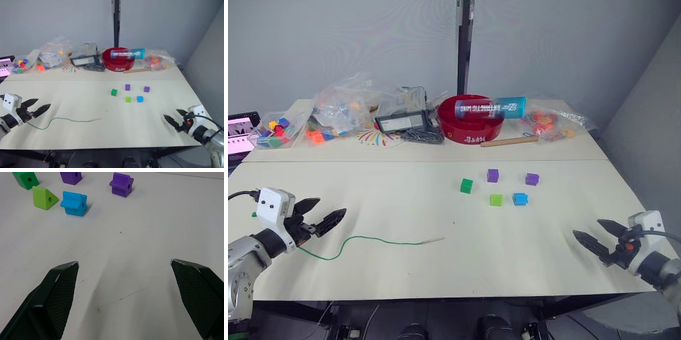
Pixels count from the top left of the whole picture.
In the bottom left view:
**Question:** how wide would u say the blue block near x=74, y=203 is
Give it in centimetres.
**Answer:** 3.7 centimetres.

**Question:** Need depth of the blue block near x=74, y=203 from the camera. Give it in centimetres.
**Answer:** 19.6 centimetres.

